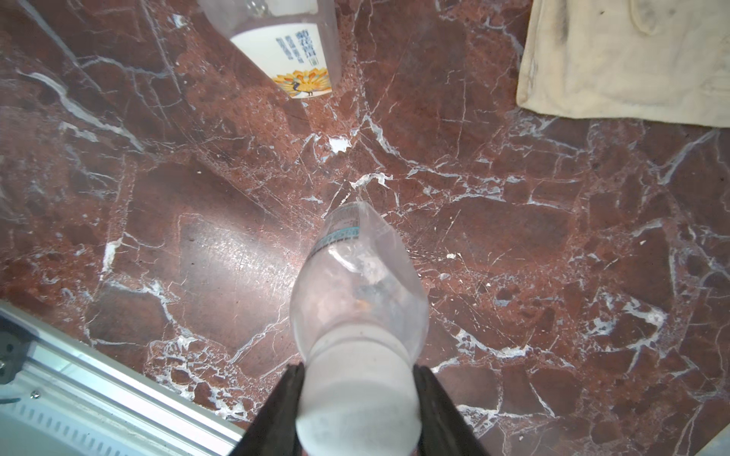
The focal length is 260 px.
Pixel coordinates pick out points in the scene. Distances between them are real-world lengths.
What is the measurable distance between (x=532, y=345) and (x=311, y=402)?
31.3 cm

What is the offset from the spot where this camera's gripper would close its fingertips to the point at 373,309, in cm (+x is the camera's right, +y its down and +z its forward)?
(0.6, -2.1, 0.7)

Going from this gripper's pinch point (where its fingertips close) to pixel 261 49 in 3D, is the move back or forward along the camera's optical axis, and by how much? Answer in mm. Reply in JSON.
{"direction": "forward", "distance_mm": 41}

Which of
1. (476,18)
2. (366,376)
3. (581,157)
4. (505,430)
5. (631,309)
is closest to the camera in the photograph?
(366,376)

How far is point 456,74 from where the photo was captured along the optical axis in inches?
9.26

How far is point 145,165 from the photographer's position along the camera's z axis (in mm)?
256

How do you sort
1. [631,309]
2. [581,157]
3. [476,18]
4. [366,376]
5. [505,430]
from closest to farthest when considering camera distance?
[366,376] → [476,18] → [581,157] → [631,309] → [505,430]

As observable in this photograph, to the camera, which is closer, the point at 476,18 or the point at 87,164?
the point at 476,18

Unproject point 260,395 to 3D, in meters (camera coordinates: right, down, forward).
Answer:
(-0.116, 0.187, 0.311)

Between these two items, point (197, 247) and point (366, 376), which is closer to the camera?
point (366, 376)

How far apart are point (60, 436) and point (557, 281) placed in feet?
2.062

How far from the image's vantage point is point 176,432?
32.5 cm

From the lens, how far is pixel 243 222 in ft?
0.875

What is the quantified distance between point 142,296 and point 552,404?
1.609 feet

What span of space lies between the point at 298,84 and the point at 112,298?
302 mm

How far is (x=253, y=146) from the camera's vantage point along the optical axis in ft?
0.823

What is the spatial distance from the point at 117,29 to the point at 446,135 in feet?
1.028

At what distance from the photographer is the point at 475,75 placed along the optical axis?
0.235m

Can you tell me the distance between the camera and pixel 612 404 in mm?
307

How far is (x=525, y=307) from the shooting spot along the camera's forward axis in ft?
0.926

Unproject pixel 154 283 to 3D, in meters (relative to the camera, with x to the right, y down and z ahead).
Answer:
(-0.223, 0.055, 0.282)

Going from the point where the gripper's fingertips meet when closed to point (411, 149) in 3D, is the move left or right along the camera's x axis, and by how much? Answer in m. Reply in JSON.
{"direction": "right", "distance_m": 0.053}

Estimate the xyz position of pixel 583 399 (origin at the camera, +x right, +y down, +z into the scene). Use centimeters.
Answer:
(27.1, 18.9, 30.6)

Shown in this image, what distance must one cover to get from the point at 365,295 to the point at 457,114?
0.207 m

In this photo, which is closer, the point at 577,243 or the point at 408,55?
the point at 408,55

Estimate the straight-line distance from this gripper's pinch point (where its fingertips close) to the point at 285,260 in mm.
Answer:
196

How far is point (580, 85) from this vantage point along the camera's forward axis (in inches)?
9.05
